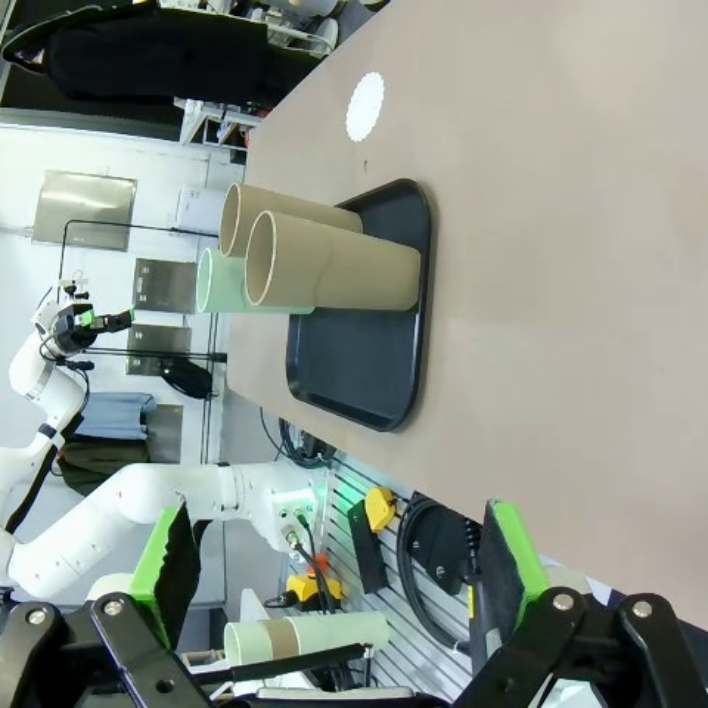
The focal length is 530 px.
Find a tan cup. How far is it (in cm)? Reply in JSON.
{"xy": [310, 264], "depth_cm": 44.8}
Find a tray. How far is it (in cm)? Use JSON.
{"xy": [351, 360], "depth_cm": 63.9}
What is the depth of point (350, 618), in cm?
77.0
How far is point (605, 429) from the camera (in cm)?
31.6
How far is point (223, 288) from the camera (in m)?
0.667
